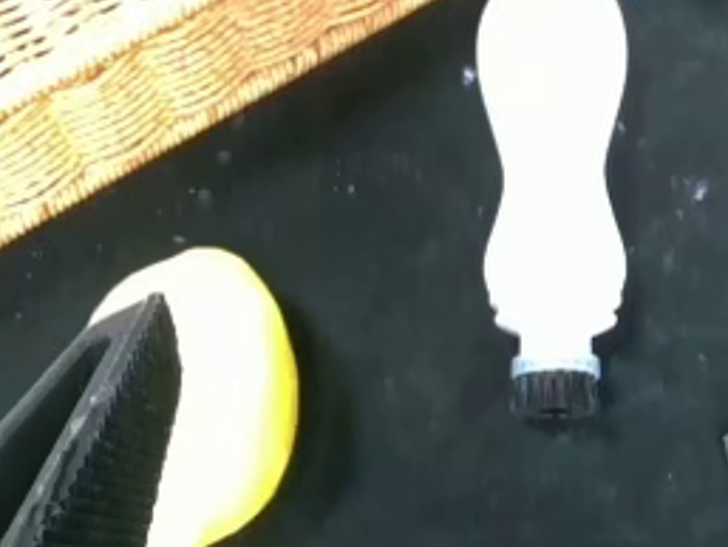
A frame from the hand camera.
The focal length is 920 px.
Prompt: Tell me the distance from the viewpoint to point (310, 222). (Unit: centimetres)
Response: 32 cm.

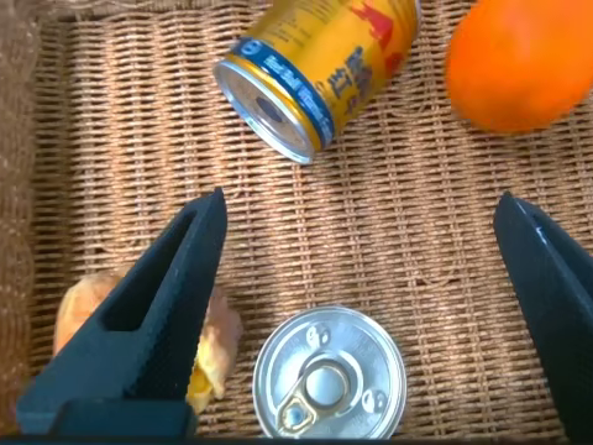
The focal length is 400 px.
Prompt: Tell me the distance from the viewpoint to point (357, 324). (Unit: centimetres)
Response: 17 cm.

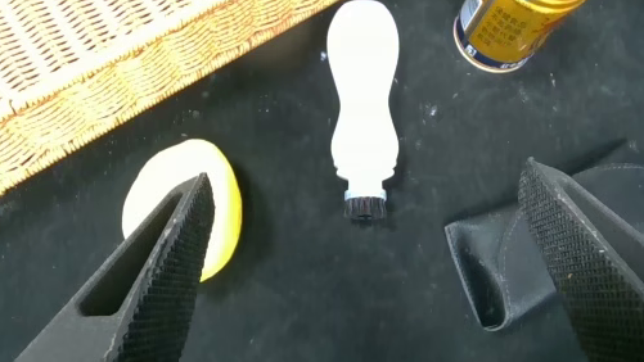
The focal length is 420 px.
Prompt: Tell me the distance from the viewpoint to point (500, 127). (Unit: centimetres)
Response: 31 cm.

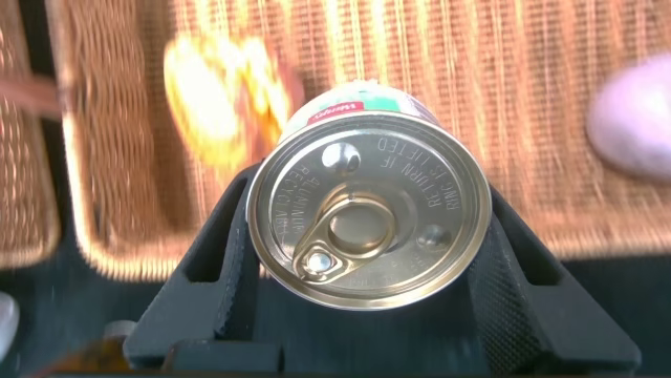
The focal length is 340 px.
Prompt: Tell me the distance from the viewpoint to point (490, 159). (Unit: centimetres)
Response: 22 cm.

